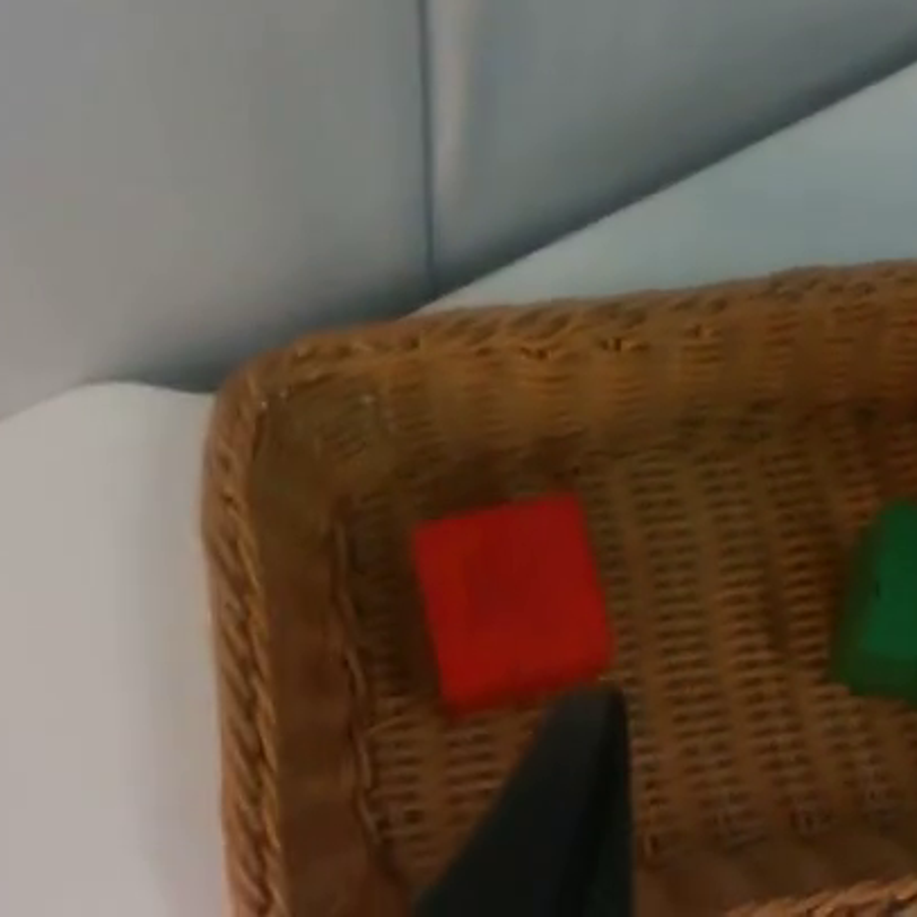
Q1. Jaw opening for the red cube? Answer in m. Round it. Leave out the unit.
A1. 0.05

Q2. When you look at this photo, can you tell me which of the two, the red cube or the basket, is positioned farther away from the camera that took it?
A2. basket

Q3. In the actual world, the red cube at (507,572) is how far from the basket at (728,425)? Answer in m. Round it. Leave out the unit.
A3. 0.11

